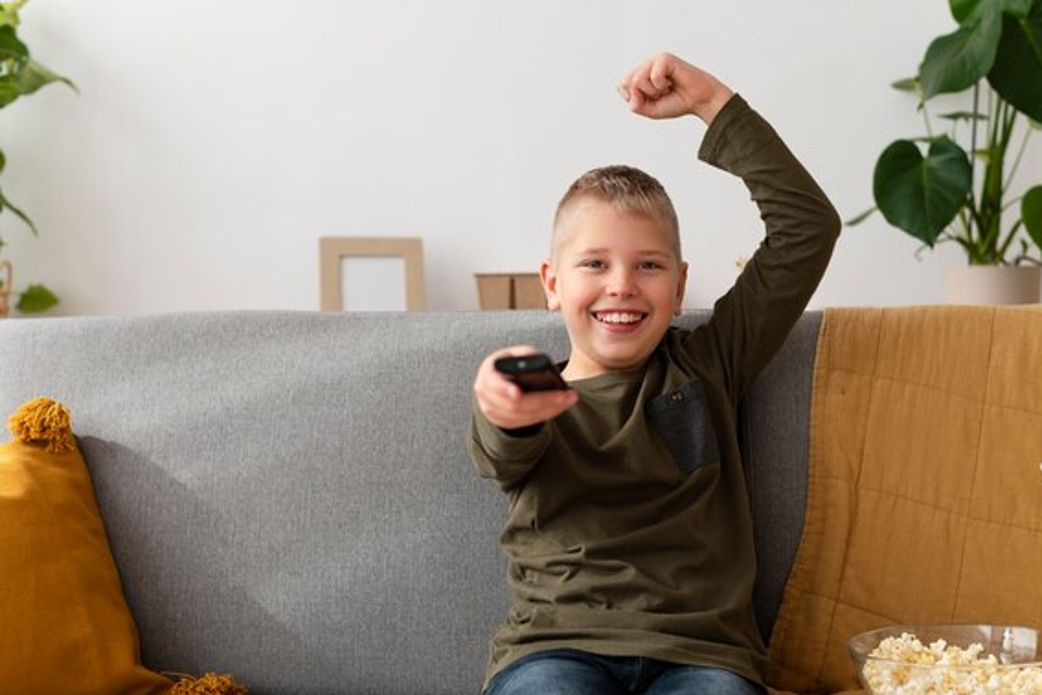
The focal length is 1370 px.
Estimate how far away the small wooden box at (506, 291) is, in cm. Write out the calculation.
Edges: (476, 292), (544, 291)
Actual size ~ 14.3 cm
Apparent size = sqrt((544 - 476)**2 + (292 - 291)**2) = 68 px
Depth = focal length * actual size / apparent size = 1370 * 14.3 / 68 = 288.1 cm
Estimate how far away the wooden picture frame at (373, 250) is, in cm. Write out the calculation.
Edges: (319, 273), (425, 273)
Actual size ~ 23.7 cm
Apparent size = 425 - 319 = 106 px
Depth = focal length * actual size / apparent size = 1370 * 23.7 / 106 = 306.3 cm
